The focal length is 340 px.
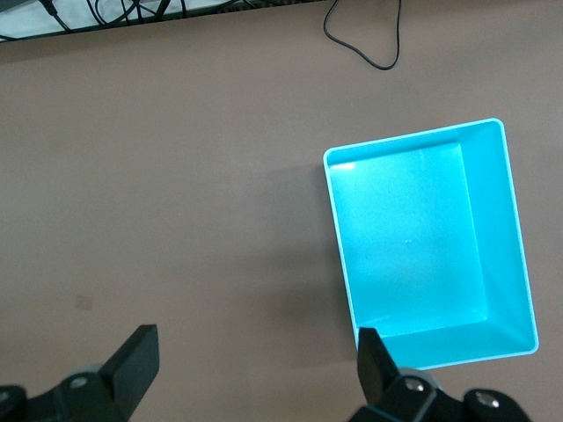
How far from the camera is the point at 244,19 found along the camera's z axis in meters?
0.561

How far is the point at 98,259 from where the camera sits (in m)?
0.580

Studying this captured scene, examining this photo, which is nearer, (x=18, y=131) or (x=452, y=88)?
(x=452, y=88)

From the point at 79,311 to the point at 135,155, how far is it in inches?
11.32

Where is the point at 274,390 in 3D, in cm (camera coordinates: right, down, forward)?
(-1.5, 30.1, 57.0)

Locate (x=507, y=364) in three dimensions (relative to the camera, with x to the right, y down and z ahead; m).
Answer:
(0.364, 0.248, 0.550)

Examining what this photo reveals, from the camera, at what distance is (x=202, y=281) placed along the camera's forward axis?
0.572 metres

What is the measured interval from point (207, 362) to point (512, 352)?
18.04 inches

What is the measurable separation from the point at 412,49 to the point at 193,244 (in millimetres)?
483

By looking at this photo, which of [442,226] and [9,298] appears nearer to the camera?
[442,226]

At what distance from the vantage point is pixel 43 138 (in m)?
0.581

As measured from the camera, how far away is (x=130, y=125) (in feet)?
1.882

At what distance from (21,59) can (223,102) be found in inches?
14.11

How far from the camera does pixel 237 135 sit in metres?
0.566

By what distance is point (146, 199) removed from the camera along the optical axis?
0.575m

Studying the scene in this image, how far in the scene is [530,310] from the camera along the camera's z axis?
442 mm

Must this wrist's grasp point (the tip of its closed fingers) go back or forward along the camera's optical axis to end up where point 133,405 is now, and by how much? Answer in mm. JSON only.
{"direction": "back", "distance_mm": 39}

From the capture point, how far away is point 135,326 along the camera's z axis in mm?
580

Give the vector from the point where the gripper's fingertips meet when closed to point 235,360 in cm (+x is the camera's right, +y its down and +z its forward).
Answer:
(-7.1, 19.1, 40.8)

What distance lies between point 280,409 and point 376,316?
0.226 m

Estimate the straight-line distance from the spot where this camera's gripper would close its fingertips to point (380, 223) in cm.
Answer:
42.5

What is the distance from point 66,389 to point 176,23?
605mm

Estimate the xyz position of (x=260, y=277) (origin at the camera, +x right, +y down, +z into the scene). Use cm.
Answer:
(-3.8, 10.8, 56.8)

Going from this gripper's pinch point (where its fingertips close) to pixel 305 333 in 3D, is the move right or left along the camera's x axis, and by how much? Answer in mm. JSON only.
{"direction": "right", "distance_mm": 47}
